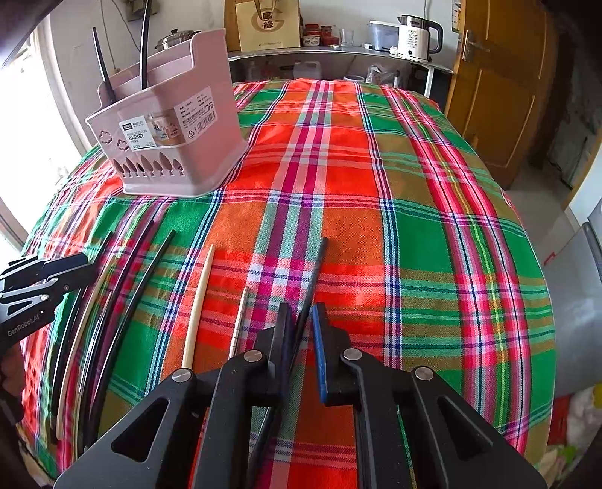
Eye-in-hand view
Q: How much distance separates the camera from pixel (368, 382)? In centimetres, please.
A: Around 6.0 centimetres
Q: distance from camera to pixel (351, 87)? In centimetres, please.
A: Around 35.2 centimetres
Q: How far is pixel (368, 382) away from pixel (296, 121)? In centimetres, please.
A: Around 28.9 centimetres
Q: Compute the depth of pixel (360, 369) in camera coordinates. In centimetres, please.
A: Around 6.7 centimetres
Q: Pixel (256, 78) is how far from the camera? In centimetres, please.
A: Around 107.7 centimetres
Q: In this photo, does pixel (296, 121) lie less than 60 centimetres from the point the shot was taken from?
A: Yes
